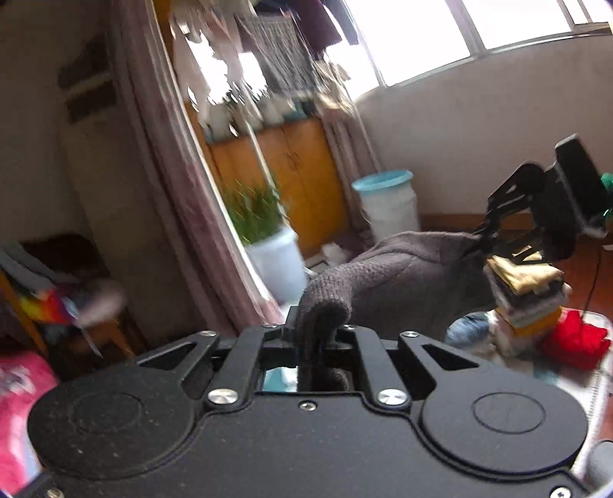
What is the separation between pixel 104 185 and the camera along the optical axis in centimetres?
113.2

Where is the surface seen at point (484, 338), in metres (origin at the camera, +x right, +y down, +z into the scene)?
(0.499, 0.262, 0.672)

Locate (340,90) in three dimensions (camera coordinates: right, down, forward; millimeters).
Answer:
(230, -1195, 1936)

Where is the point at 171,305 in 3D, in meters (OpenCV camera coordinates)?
(-0.732, 0.311, 1.354)

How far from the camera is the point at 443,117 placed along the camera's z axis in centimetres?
143.2

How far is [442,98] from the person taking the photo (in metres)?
1.383

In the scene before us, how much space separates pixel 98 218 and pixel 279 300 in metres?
1.086

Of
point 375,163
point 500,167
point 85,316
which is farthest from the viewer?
point 375,163

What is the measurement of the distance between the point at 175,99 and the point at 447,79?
1429 millimetres

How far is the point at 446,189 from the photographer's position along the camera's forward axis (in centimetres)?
161.8

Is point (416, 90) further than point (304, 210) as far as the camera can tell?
No

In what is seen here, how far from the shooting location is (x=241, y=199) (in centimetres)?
167.5

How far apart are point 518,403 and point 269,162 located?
6.526ft

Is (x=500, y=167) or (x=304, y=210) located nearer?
(x=500, y=167)

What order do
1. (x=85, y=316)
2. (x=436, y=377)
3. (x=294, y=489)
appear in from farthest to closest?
1. (x=85, y=316)
2. (x=436, y=377)
3. (x=294, y=489)

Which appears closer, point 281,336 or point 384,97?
point 281,336

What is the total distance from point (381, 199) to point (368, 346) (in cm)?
163.4

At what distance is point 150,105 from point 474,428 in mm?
1141

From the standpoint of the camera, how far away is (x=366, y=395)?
0.209 ft

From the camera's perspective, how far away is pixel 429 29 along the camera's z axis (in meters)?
1.200

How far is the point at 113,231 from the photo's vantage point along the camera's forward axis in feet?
3.883

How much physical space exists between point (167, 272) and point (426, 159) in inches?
65.68

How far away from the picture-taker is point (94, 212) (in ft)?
3.703
